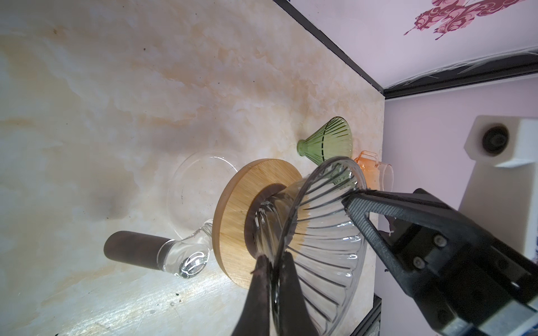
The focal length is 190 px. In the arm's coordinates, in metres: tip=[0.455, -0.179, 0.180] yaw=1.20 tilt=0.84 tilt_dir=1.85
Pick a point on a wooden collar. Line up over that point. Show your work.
Wooden collar: pixel (232, 221)
Going straight down, the gripper lands at: (222, 237)
Gap right in the picture ≈ 0.008 m
Gap up in the picture ≈ 0.010 m
Picture right, in the arm's axes = (cos(yaw), sin(yaw)) = (cos(1.20), sin(1.20)) = (0.362, 0.932)
Picture up, in the arm's axes = (-sin(yaw), cos(yaw)) = (-0.932, 0.362)
Move = gap right · picture right + gap up · picture up = 0.008 · (0.362, 0.932) + 0.010 · (-0.932, 0.362) = (-0.006, 0.011) m
Goal = tip + move = (0.455, -0.179) + (-0.006, 0.011) = (0.449, -0.168) m
Length of the move = √((-0.006)² + 0.011²) = 0.013 m
Lined up already (within 0.02 m)? 0.013 < 0.02, so yes
